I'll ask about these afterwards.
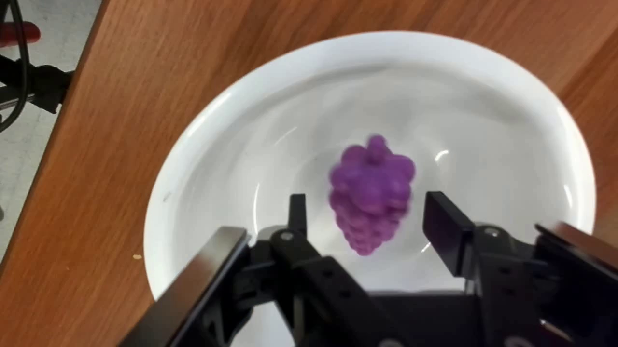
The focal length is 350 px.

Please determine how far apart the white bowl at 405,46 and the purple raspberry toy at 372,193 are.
64 mm
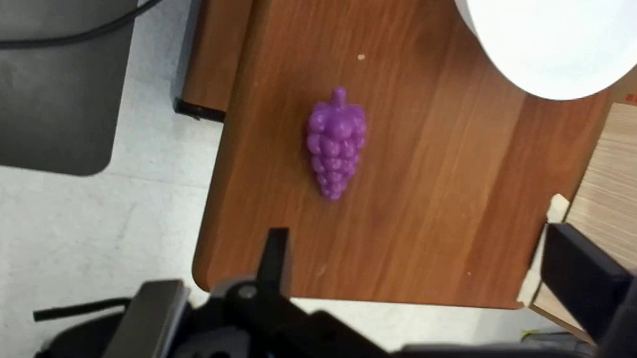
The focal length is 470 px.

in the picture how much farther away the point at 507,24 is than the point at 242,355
239 mm
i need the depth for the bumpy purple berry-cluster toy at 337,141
311 mm
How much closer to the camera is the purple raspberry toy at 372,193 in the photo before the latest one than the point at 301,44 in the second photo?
157 mm
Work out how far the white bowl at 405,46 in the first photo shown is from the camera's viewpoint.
144 mm
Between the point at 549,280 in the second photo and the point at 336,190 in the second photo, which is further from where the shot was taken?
the point at 336,190 in the second photo
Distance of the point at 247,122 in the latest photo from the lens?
320 mm
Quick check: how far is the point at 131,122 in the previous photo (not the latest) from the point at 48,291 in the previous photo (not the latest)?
152 mm
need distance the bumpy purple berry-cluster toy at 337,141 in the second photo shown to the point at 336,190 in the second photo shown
44 mm
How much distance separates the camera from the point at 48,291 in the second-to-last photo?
260 mm
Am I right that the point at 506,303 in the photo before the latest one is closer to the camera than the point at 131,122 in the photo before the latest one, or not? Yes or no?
yes
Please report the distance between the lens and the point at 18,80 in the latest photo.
304 mm
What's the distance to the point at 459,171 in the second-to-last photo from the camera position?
220 mm
